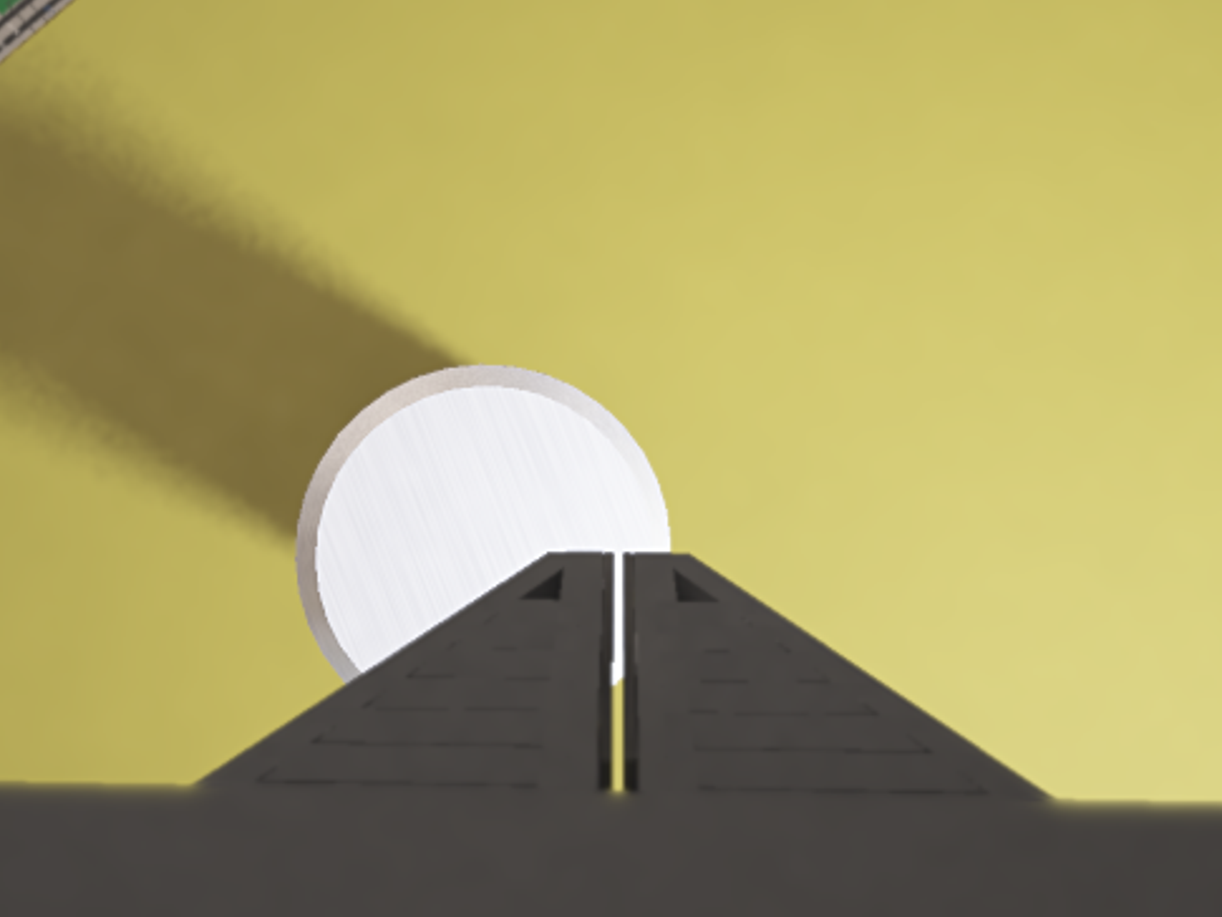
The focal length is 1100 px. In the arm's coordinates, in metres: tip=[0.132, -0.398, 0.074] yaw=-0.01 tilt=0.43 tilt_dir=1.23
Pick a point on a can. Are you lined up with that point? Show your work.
Can: pixel (462, 505)
Going straight down, the gripper lands at: (541, 506)
Gap right in the picture ≈ -0.014 m
Gap up in the picture ≈ 0.000 m
Picture right, in the arm's axes = (cos(yaw), sin(yaw)) = (cos(-0.01), sin(-0.01)) = (1.000, -0.010)
Picture up, in the arm's axes = (-sin(yaw), cos(yaw)) = (0.010, 1.000)
Move = gap right × picture right + gap up × picture up = -0.014 × (1.000, -0.010) + 0.000 × (0.010, 1.000) = (-0.014, 0.000) m
New position = tip + move = (0.132, -0.398) + (-0.014, 0.000) = (0.118, -0.398) m
Distance to move = √((-0.014)² + 0.000²) = 0.014 m
Lined up (within 0.02 m)? 0.014 < 0.02, so yes
